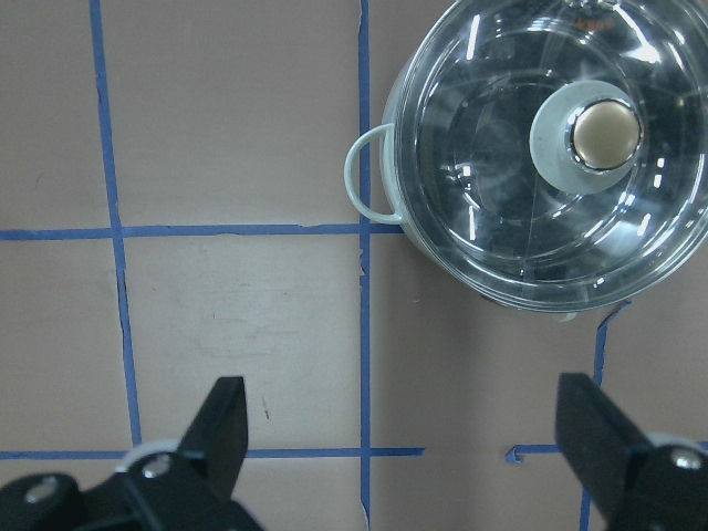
- Estimate how far from the lens the spot at pixel (278,386) is.
- 52.4 centimetres
- How far is the spot at pixel (373,241) from me, looking through this camera?
- 49.8 centimetres
- Estimate the true distance between the spot at pixel (305,480) and the spot at pixel (518,418).
- 23.1 centimetres
- I wonder if the spot at pixel (305,480) is further away from the camera than the spot at pixel (672,196). Write 1 for yes and 0 for no.
- 1
- Estimate how far from the lens the spot at pixel (263,405) is.
- 52.8 centimetres
- The spot at pixel (505,461) is less than 40 centimetres from camera, true? Write 1 for yes and 0 for no.
- 0
